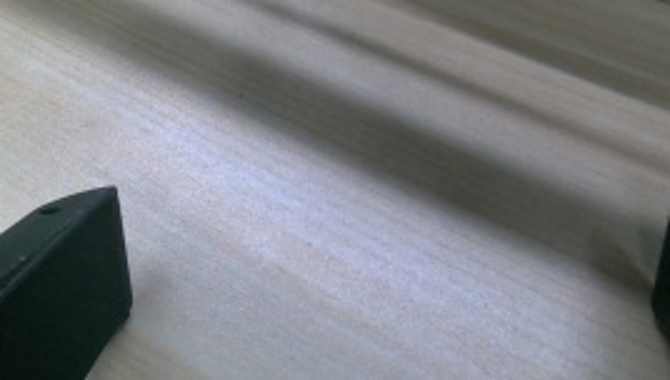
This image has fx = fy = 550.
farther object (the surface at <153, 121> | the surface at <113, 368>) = The surface at <153, 121>.
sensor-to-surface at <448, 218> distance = 10.5 cm.
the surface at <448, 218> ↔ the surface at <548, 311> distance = 2.4 cm.
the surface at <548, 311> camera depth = 9.7 cm.
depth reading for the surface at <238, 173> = 10.9 cm.
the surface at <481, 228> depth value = 10.4 cm.
